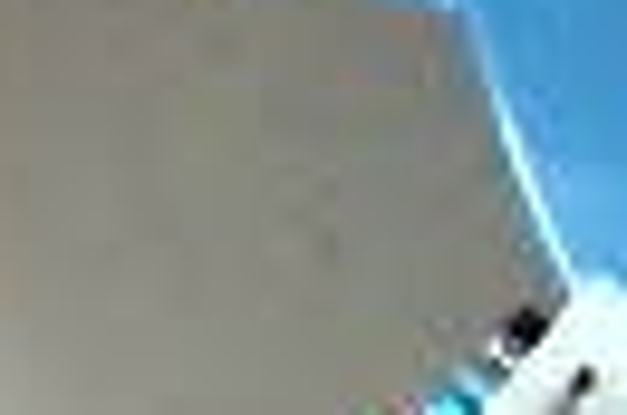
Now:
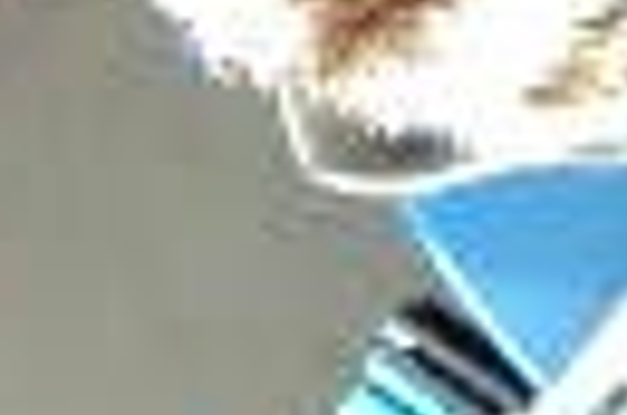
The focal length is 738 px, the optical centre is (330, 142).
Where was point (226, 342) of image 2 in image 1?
[222, 220]
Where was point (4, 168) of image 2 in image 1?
out of view
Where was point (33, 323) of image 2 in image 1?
[14, 179]
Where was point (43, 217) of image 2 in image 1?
[27, 71]
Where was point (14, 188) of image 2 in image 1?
out of view
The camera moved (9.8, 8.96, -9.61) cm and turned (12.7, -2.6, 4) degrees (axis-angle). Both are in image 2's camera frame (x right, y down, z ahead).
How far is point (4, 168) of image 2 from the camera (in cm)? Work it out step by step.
Same point in image 1: out of view, so can't triangulate
Depth ≈ 244.5 cm
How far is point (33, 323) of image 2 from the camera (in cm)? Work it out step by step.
Same point in image 1: (14, 179)
Lens distortion: too large to triangulate
Depth ≈ 234.5 cm
